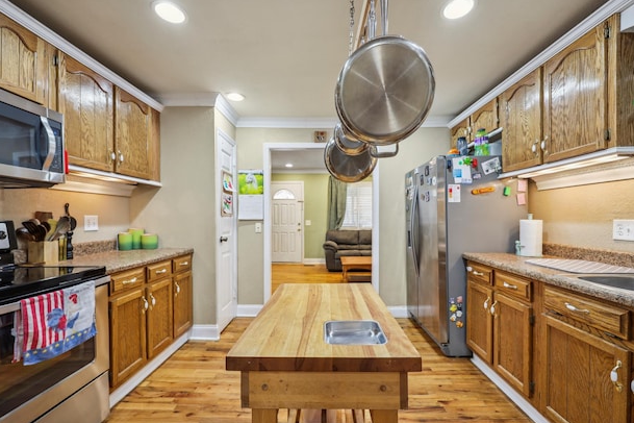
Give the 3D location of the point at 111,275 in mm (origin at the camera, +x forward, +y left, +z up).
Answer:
(1936, 1296, -406)

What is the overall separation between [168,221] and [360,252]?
413 cm

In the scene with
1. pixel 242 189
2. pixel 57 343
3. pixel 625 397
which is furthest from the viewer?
pixel 242 189

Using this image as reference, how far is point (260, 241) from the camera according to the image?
3.75m

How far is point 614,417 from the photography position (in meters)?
1.23

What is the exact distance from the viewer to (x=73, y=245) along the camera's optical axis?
7.74 ft

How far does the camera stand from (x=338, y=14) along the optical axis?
5.99ft

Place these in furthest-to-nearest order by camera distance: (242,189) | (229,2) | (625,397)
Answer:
(242,189) → (229,2) → (625,397)

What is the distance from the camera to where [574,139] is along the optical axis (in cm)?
180

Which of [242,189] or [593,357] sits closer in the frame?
[593,357]

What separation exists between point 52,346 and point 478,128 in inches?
139

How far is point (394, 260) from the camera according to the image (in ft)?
12.0

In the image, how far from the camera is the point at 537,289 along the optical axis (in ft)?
5.70

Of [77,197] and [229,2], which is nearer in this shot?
[229,2]

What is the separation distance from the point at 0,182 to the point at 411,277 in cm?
344

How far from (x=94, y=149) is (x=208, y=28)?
1180 millimetres

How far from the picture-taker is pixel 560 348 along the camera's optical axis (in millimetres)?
1555

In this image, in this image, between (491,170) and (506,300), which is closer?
(506,300)

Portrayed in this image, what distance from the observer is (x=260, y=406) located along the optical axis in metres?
0.96

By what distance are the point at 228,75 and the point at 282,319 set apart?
218cm

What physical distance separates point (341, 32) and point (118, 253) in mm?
2484

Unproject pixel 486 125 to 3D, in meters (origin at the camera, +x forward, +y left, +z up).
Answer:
(2.83, -1.58, 0.80)

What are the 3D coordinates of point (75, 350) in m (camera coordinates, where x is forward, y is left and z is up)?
(1.62, 1.28, -0.74)
